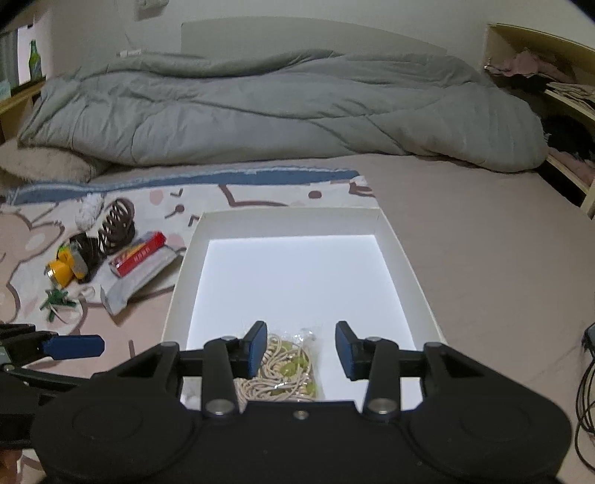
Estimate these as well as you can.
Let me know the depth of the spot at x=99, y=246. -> 0.365 meters
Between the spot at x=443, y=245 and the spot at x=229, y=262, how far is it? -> 0.360 meters
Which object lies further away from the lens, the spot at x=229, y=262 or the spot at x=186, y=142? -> The spot at x=186, y=142
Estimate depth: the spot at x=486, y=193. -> 0.611 meters
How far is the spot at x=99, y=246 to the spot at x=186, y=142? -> 0.350 meters
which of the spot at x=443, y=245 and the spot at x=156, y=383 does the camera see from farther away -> The spot at x=443, y=245
